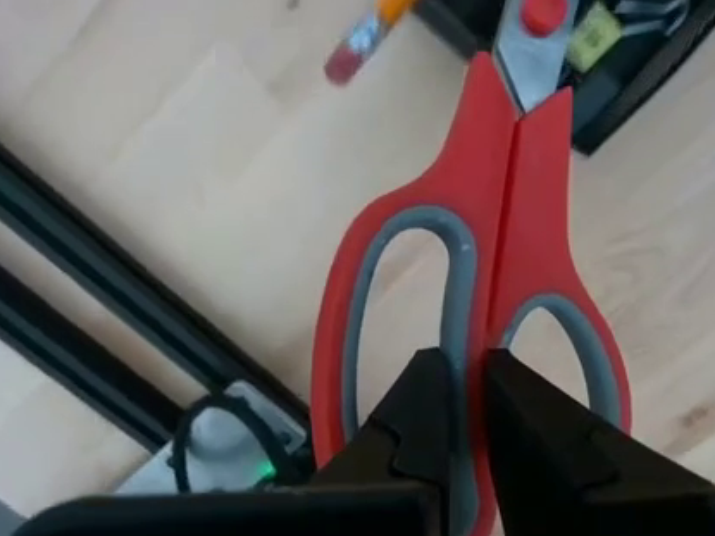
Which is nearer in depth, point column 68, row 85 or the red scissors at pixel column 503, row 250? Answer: red scissors at pixel column 503, row 250
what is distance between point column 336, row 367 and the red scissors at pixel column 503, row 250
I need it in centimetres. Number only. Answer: 3.9
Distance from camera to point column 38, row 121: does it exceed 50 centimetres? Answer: No
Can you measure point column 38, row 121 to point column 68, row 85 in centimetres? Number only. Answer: 2.4
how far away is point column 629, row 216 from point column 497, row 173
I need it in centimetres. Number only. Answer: 19.2
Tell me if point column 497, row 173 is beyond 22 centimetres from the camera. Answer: No
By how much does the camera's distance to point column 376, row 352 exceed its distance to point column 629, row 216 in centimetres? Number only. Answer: 4.0
